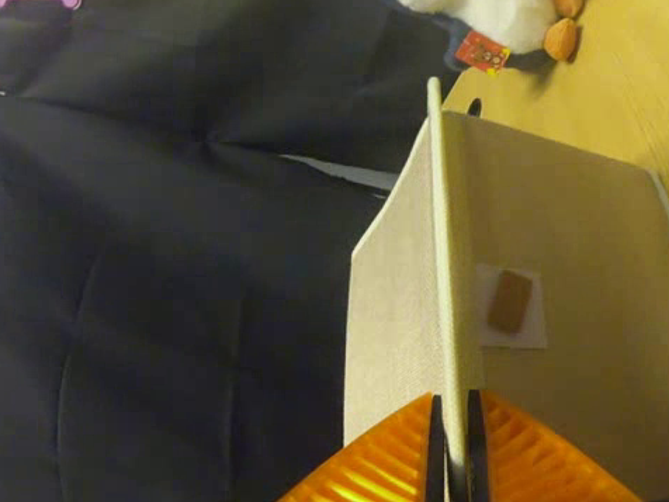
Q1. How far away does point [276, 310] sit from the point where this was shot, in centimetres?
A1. 101.2 cm

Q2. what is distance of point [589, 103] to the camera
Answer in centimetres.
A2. 36.0 cm

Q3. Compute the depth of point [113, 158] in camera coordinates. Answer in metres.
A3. 1.047 m

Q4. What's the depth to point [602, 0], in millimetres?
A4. 331 mm

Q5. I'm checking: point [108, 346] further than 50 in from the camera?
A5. no

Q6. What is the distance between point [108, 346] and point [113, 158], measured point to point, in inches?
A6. 20.1 in

